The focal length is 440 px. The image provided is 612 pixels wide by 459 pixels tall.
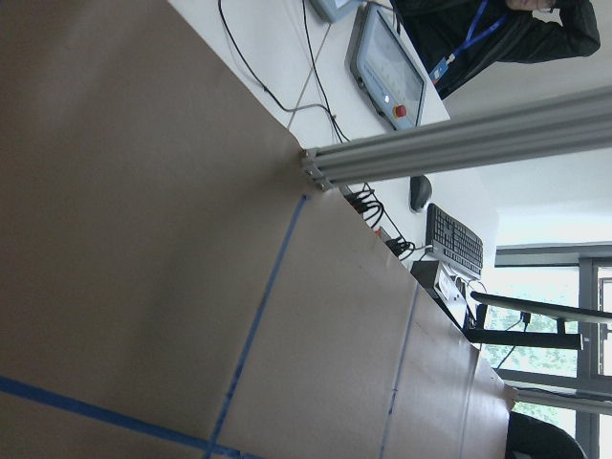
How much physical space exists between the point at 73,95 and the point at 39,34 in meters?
0.058

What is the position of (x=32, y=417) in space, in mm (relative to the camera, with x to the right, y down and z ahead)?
(-215, 145, 346)

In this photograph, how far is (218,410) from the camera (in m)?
0.477

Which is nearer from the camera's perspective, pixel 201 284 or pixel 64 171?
pixel 64 171

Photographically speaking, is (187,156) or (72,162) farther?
(187,156)

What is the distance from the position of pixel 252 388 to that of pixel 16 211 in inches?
12.08

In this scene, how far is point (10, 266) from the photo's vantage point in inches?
13.88

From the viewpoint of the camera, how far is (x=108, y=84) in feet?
1.457

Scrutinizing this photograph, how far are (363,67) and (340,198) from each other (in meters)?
0.440

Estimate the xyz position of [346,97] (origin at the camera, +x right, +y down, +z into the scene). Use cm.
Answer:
(8.8, -29.7, 97.8)

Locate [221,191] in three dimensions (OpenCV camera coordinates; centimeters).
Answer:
(-10.1, -4.8, 53.0)

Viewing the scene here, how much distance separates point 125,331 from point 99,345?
2.6 centimetres

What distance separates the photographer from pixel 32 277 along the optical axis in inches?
14.33

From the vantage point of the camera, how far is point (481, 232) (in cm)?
148.2

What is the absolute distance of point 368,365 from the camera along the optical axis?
700mm

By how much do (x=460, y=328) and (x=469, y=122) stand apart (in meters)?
0.749

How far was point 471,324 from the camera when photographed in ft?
4.182

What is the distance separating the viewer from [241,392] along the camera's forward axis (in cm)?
50.4

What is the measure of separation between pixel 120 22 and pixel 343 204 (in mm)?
399

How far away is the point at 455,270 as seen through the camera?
1.282 meters

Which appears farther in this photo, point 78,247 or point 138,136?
point 138,136

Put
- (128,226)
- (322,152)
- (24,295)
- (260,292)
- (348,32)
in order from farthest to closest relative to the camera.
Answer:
(348,32) → (322,152) → (260,292) → (128,226) → (24,295)

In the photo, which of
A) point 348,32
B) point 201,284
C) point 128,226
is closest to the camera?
point 128,226
